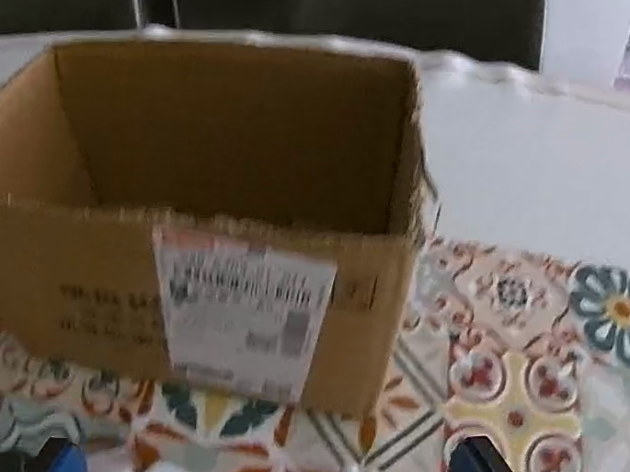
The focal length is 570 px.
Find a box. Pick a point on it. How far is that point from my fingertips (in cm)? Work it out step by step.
Where the fingertips would meet: at (271, 451), depth ~ 12.9 cm
Box: at (256, 174), depth ~ 39.1 cm
Ahead = object depth - fingertip depth = 39.1 - 12.9 = 26.2 cm
Right of the fingertips ~ -0.8 cm
Down from the fingertips ~ -12.1 cm
Total distance = sqrt(ahead**2 + right**2 + down**2) = sqrt(26.2**2 + (-0.8)**2 + (-12.1)**2) = 28.9 cm
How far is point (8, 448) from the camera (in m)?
0.324
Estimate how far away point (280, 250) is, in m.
0.225
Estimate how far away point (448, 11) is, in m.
0.692
